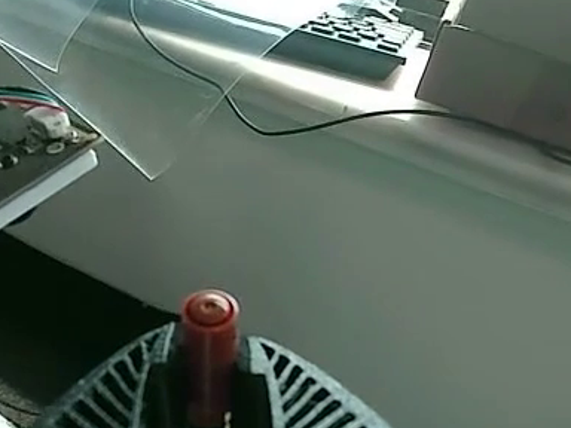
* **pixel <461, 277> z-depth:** 0.50m
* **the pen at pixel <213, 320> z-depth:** 0.12m
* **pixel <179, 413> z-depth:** 0.13m
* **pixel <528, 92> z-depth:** 0.48m
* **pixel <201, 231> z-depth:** 0.61m
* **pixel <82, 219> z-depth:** 0.68m
